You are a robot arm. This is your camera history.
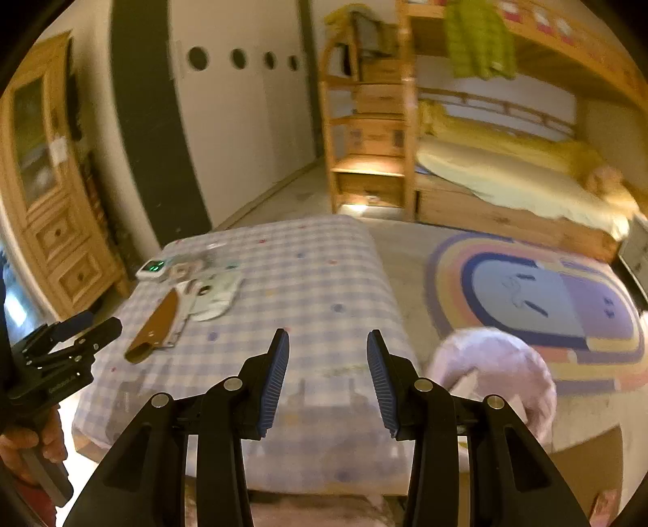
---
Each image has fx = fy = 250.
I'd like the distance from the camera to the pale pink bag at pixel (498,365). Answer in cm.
about 41.6 cm
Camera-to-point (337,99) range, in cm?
about 220.3 cm
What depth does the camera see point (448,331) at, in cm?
about 74.9 cm
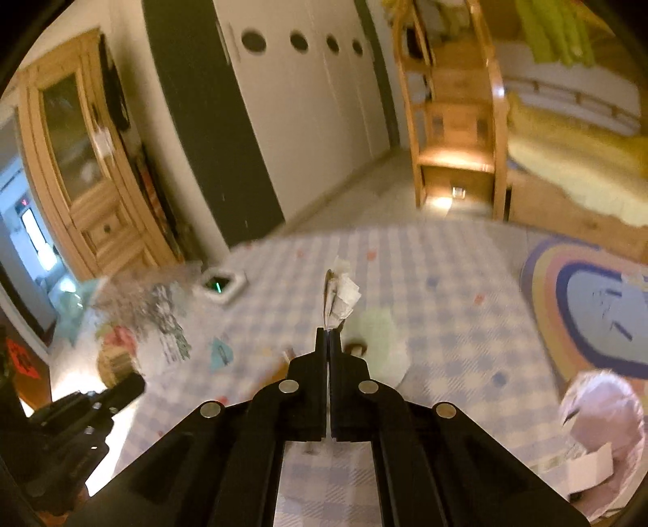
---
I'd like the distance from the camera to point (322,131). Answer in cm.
about 141.7 cm
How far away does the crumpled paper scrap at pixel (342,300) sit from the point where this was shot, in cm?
about 12.0 cm
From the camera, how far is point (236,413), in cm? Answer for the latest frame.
about 6.9 cm
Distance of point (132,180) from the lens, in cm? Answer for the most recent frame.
about 77.6 cm
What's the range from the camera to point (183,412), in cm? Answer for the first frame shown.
about 6.5 cm
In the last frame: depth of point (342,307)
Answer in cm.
about 11.9 cm
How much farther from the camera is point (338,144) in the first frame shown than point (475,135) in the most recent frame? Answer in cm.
68.0 cm
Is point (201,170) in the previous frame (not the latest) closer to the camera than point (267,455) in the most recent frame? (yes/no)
no
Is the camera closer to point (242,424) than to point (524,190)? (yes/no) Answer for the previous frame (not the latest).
yes
